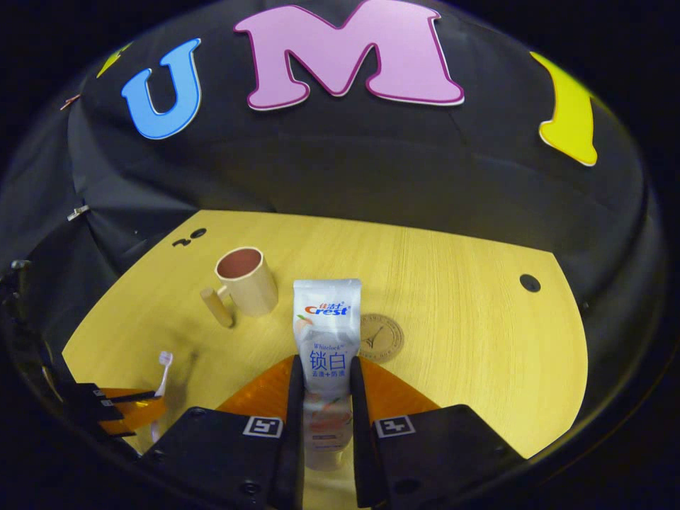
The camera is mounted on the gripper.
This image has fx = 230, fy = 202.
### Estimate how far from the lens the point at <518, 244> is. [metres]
About 0.445 metres.

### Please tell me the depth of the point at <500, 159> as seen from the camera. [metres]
About 0.299 metres.

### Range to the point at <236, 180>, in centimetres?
About 51.1 centimetres.

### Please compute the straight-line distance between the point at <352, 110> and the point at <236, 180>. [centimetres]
About 35.7 centimetres.

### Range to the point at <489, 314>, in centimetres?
About 32.2 centimetres.

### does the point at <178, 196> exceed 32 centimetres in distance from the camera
Yes.

